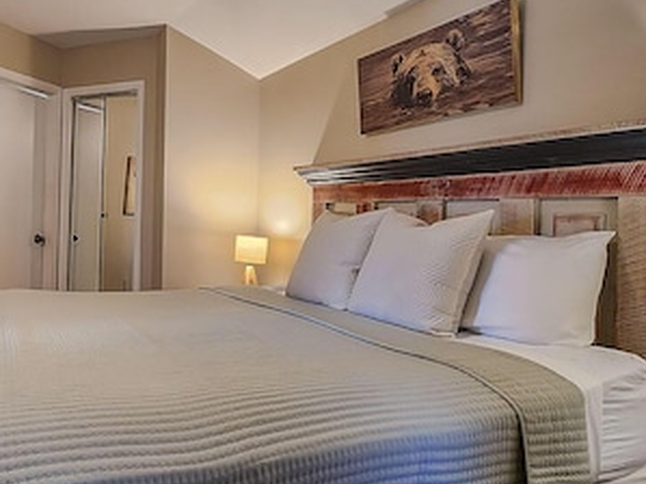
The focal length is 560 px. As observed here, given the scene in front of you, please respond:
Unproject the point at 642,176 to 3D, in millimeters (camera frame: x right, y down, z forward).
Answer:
(958, -221, 2051)

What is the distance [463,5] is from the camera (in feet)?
8.73

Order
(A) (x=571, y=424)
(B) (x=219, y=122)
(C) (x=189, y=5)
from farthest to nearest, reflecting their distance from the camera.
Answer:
(B) (x=219, y=122), (C) (x=189, y=5), (A) (x=571, y=424)

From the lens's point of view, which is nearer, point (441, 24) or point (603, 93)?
point (603, 93)

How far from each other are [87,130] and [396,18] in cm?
279

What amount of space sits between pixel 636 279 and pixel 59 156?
139 inches

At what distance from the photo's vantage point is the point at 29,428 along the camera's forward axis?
0.90m

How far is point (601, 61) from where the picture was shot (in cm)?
221

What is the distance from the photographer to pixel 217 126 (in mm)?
3964

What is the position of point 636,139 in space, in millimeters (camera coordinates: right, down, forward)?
(927, -332, 2012)

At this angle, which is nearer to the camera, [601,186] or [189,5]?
[601,186]

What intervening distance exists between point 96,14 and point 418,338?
285 cm

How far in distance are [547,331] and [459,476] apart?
0.79m

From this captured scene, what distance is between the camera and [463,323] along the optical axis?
7.30 feet

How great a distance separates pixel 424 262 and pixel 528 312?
0.36 metres

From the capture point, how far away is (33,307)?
78.1 inches

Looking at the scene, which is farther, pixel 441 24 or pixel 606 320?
pixel 441 24

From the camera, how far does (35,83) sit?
3588mm

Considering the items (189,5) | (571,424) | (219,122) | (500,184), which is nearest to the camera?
(571,424)

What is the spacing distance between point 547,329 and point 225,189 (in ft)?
8.38

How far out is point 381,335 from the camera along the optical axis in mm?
1929

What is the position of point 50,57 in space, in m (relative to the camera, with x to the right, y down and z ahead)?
(-2.05, -1.40, 3.76)

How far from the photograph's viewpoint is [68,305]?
83.4 inches
